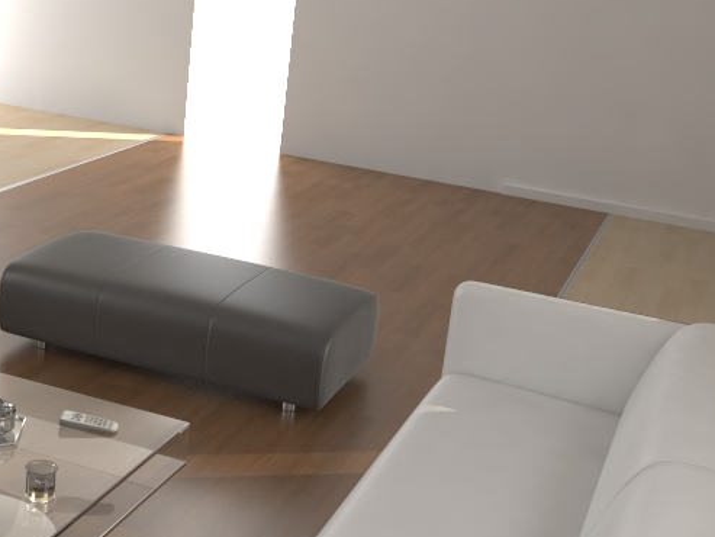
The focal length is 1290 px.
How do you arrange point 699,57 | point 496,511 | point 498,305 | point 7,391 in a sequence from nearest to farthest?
point 496,511, point 7,391, point 498,305, point 699,57

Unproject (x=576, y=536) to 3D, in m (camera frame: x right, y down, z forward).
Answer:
(0.51, 0.63, 3.10)

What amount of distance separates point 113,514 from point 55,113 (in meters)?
6.16

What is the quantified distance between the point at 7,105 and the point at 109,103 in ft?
2.67

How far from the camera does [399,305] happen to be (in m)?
5.76

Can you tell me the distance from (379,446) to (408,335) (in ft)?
3.70

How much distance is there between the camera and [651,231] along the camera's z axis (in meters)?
7.62

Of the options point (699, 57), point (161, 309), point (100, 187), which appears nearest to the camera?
point (161, 309)

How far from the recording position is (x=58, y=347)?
4.79 meters

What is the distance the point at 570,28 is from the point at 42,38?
143 inches

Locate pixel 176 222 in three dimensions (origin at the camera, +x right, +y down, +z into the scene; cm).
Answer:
(-94, -24, 662)

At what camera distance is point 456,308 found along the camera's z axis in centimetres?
397

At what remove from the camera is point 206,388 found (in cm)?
460

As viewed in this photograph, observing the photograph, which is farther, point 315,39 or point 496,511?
point 315,39

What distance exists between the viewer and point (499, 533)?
10.0 ft

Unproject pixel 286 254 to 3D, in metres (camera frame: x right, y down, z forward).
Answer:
(-0.35, -0.07, 6.30)

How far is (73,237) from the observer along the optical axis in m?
5.00

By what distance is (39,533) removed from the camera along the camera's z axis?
2907 millimetres

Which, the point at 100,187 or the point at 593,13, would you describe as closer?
the point at 100,187

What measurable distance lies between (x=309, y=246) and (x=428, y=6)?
7.26 ft

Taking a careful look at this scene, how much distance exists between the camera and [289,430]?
171 inches

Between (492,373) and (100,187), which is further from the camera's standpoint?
(100,187)

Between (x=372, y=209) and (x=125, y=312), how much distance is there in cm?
304
